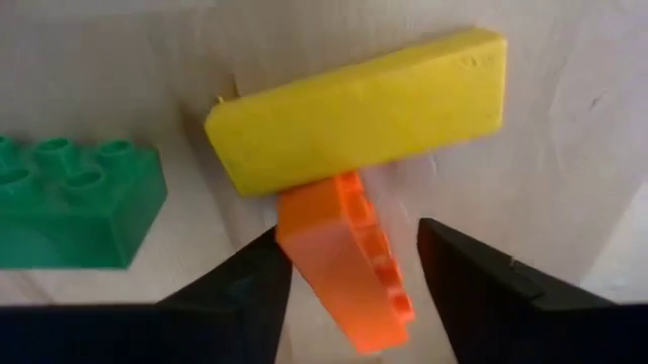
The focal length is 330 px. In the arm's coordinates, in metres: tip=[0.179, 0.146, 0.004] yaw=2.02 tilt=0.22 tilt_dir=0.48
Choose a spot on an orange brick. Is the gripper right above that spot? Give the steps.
Orange brick: pixel (342, 252)
Going straight down, the gripper lands at: (357, 239)
Gap right in the picture ≈ -0.007 m
Gap up in the picture ≈ 0.011 m, ignoring height (the point only appears below the landing spot because of the viewpoint)
Picture right, in the arm's axes = (cos(yaw), sin(yaw)) = (cos(2.02), sin(2.02)) = (-0.434, 0.901)
Picture up, in the arm's axes = (-sin(yaw), cos(yaw)) = (-0.901, -0.434)
Move = gap right × picture right + gap up × picture up = -0.007 × (-0.434, 0.901) + 0.011 × (-0.901, -0.434) = (-0.007, -0.011) m
Target = tip + move = (0.179, 0.146) + (-0.007, -0.011) = (0.172, 0.135) m
Length of the move = √((-0.007)² + (-0.011)²) = 0.013 m
Lined up (within 0.02 m)? 0.013 < 0.02, so yes
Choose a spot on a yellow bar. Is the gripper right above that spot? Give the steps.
Yellow bar: pixel (353, 109)
Going straight down, the gripper lands at: (357, 239)
Gap right in the picture ≈ -0.004 m
Gap up in the picture ≈ 0.045 m
Picture right, in the arm's axes = (cos(yaw), sin(yaw)) = (cos(2.02), sin(2.02)) = (-0.434, 0.901)
Picture up, in the arm's axes = (-sin(yaw), cos(yaw)) = (-0.901, -0.434)
Move = gap right × picture right + gap up × picture up = -0.004 × (-0.434, 0.901) + 0.045 × (-0.901, -0.434) = (-0.039, -0.023) m
Target = tip + move = (0.179, 0.146) + (-0.039, -0.023) = (0.140, 0.123) m
Length of the move = √((-0.039)² + (-0.023)²) = 0.045 m
Lined up (within 0.02 m)? 0.045 ≥ 0.02, so no
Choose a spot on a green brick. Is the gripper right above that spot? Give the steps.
Green brick: pixel (70, 202)
Going straight down, the gripper lands at: (357, 239)
Gap right in the picture ≈ -0.075 m
Gap up in the picture ≈ 0.027 m
Picture right, in the arm's axes = (cos(yaw), sin(yaw)) = (cos(2.02), sin(2.02)) = (-0.434, 0.901)
Picture up, in the arm's axes = (-sin(yaw), cos(yaw)) = (-0.901, -0.434)
Move = gap right × picture right + gap up × picture up = -0.075 × (-0.434, 0.901) + 0.027 × (-0.901, -0.434) = (0.008, -0.079) m
Target = tip + move = (0.179, 0.146) + (0.008, -0.079) = (0.187, 0.067) m
Length of the move = √(0.008² + (-0.079)²) = 0.079 m
Lined up (within 0.02 m)? 0.079 ≥ 0.02, so no
